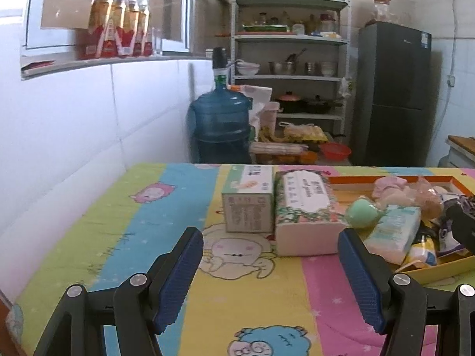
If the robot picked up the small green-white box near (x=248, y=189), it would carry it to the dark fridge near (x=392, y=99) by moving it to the right in the frame.
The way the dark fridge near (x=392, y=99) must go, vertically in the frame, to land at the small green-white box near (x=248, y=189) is down.
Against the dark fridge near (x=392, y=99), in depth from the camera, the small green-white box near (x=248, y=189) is closer.
